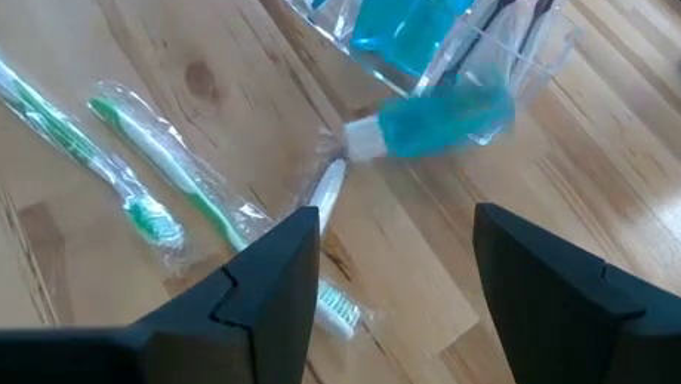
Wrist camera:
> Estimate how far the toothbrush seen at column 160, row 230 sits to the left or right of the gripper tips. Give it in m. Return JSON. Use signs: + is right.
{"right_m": -0.108}
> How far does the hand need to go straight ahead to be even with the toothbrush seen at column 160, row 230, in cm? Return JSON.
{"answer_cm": 10.7}
